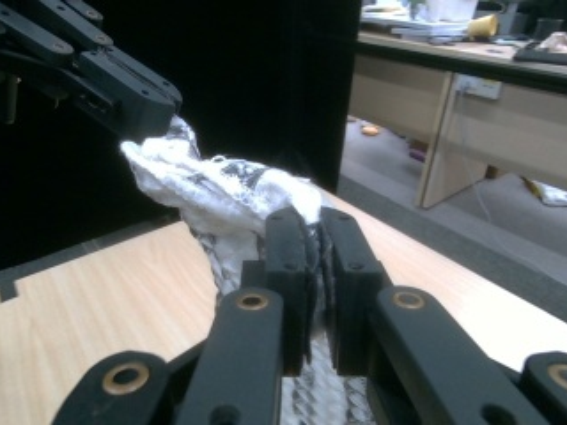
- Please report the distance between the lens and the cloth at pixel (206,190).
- 0.106 metres.
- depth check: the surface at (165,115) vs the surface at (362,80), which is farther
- The surface at (362,80).
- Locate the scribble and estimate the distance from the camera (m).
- Not in this picture.
